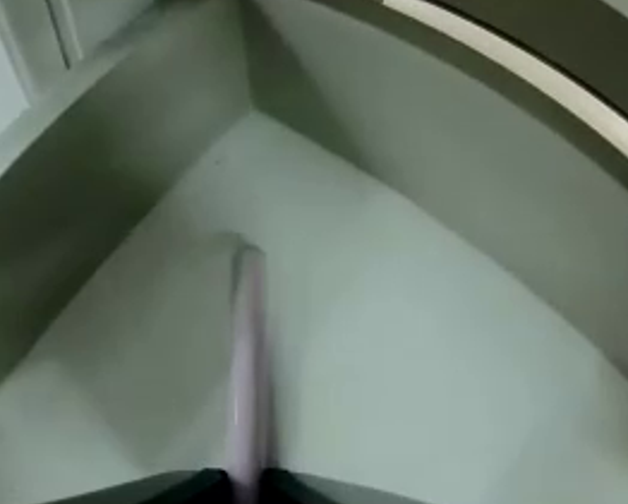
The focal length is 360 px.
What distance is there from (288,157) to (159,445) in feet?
0.37

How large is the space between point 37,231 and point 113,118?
0.129 ft

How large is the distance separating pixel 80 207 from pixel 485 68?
12.0 centimetres

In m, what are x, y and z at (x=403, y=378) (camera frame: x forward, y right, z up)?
(0.111, 0.029, -0.039)

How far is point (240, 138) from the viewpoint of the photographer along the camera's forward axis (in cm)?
13.9

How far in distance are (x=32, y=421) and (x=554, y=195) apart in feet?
0.59

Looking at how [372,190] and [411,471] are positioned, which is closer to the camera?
[411,471]

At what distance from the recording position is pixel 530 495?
0.10 meters

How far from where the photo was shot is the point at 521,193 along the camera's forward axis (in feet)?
0.34

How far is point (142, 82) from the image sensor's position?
0.09m

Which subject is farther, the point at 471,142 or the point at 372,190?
the point at 372,190

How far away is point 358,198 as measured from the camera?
13.4 cm

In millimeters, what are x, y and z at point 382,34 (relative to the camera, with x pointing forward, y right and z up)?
(92, 19, 58)

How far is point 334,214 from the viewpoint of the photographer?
130 millimetres

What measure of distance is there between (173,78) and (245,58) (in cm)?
3.3

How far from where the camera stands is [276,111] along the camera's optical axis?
0.14 metres

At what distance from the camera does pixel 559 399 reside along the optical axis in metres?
0.11

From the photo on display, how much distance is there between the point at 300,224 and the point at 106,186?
0.07 metres

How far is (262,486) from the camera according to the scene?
93 millimetres

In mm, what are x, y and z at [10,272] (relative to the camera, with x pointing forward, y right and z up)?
(82, -86, -4)

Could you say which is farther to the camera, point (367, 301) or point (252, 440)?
point (367, 301)
